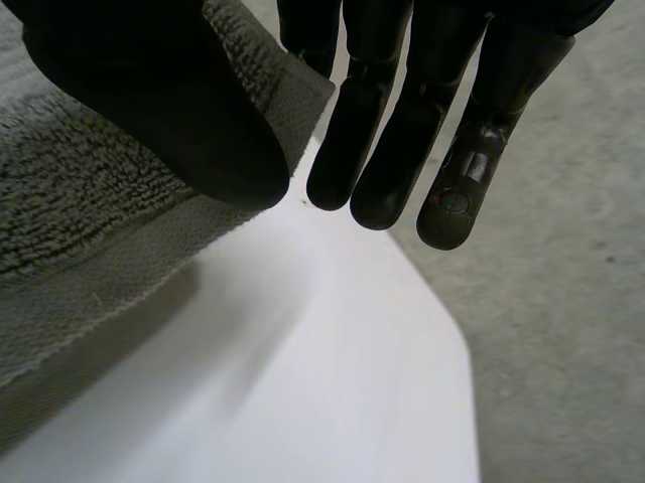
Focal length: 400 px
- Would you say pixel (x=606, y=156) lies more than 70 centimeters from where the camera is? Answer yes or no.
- no
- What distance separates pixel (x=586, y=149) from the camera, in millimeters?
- 468 millimeters
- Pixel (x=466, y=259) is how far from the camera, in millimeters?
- 547 millimeters
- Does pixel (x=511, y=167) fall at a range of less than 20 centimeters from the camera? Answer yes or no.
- no
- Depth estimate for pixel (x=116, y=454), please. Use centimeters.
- 14.2 centimeters
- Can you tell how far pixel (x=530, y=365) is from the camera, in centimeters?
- 56.8 centimeters
